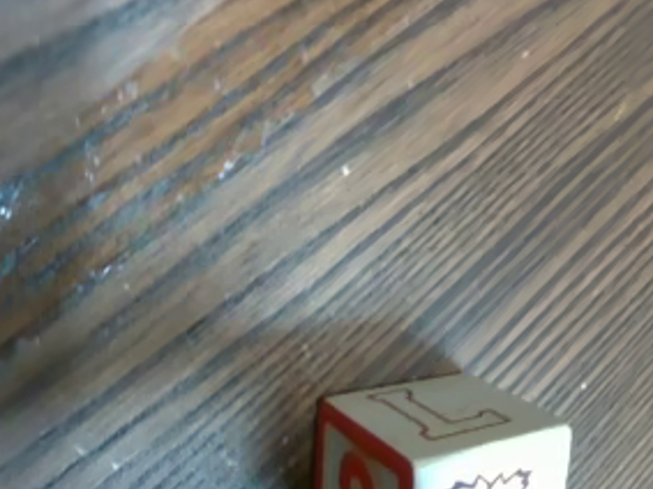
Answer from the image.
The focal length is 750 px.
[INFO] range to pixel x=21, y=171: 4 in
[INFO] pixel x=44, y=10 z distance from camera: 4 in
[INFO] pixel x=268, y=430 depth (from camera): 5 in
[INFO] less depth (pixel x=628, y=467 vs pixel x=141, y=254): Pixel x=141, y=254
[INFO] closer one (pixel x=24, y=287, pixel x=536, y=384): Pixel x=24, y=287
